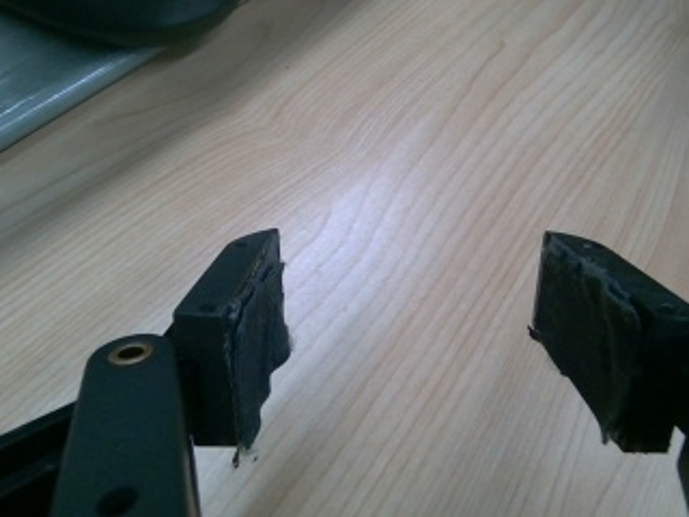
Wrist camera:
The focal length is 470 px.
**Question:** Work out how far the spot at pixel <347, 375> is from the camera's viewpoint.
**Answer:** roughly 15.7 cm

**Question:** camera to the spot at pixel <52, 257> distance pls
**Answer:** roughly 16.2 cm

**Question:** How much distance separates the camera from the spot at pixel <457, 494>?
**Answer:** roughly 14.5 cm

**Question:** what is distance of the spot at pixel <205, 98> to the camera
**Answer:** roughly 20.6 cm

